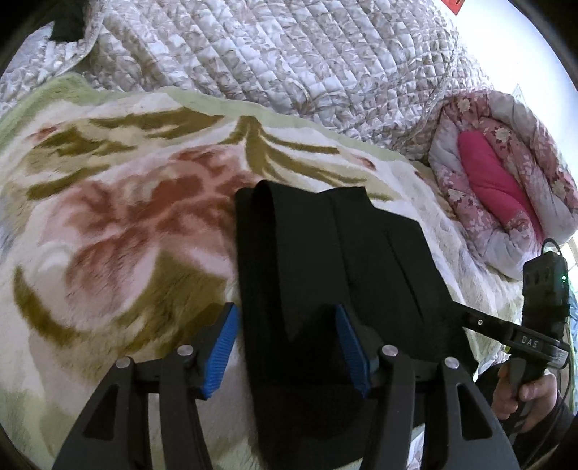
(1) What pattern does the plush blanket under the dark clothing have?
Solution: It has large flowers and leaves in muted pink and olive-brown on a cream background.
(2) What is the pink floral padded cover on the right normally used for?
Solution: It is normally used as bedding to keep someone warm.
(3) How far is the spot at pixel (225, 169) from where the picture was taken?
Solution: 19.8 centimeters
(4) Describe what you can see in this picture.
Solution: A dark piece of clothing lies on a plush, flower-patterned blanket, with shiny quilted fabric behind it and a bunched-up pink floral cover to the right. Black gripper fingers with blue tips reach in from the bottom. At the right edge, a hand holds another black device.
